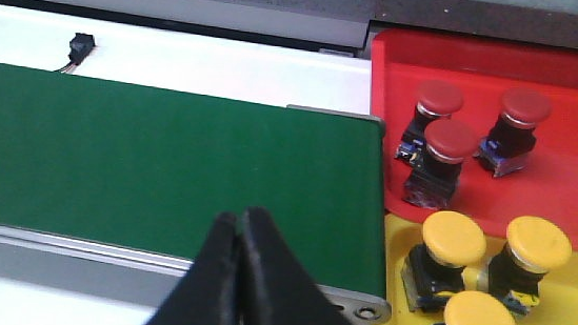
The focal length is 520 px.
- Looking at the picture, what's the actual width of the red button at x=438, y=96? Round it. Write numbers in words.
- Three centimetres.
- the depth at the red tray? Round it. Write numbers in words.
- Fifty-six centimetres.
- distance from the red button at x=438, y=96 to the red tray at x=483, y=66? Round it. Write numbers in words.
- Seventeen centimetres.
